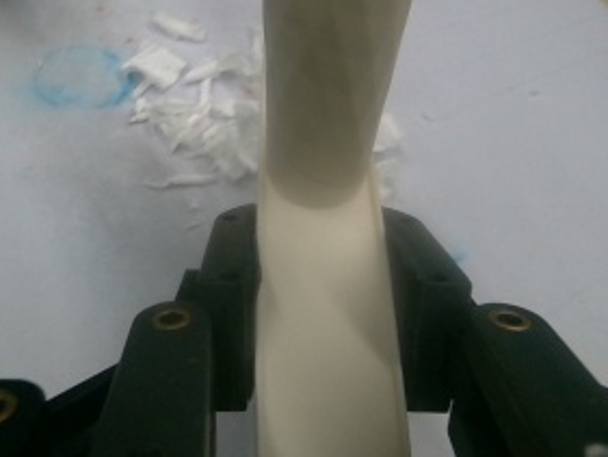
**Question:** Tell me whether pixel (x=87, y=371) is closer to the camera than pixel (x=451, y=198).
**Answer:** Yes

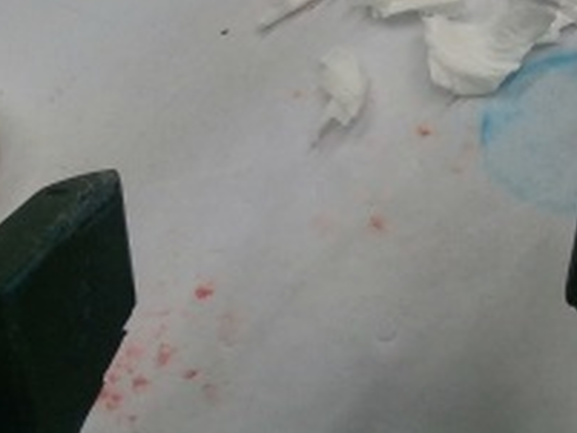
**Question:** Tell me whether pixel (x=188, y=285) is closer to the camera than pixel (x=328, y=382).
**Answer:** No

